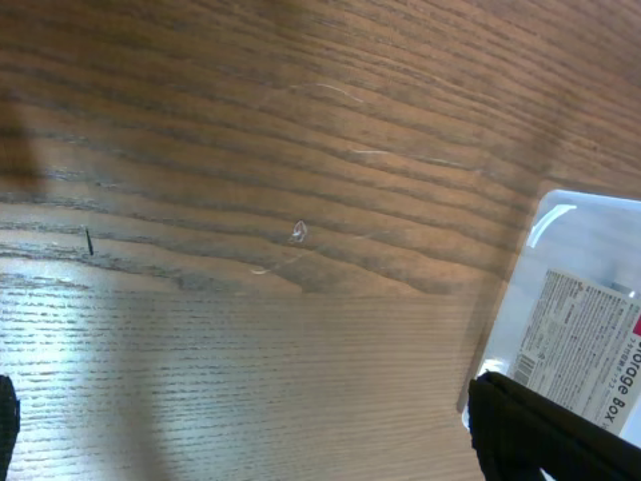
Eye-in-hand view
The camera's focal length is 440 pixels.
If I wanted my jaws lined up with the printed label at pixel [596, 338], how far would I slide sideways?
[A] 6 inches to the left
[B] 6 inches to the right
B
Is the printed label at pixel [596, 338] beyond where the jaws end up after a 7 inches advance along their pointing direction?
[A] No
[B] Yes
A
